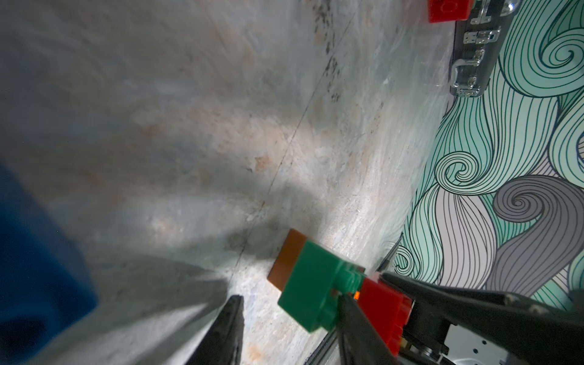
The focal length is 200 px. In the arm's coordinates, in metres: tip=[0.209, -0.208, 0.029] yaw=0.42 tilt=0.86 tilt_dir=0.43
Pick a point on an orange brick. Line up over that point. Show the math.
Orange brick: at (286, 256)
Going straight down, the gripper lands at: (288, 302)
Gap right in the image: about 0.019 m
Gap up in the image: about 0.001 m
Image right, in the arm's axes = (cos(yaw), sin(yaw)) = (cos(0.42), sin(0.42)) = (0.913, 0.408)
Image up, in the arm's axes = (-sin(yaw), cos(yaw)) = (-0.408, 0.913)
Move = gap right * image right + gap up * image up = 0.019 * (0.913, 0.408) + 0.001 * (-0.408, 0.913) = (0.017, 0.009) m
New position = tip + move = (0.209, -0.208) + (0.017, 0.009) = (0.226, -0.199) m
Length of the move = sqrt(0.017^2 + 0.009^2) = 0.019 m
Lined up before moving (within 0.02 m)? 0.019 < 0.02, so yes
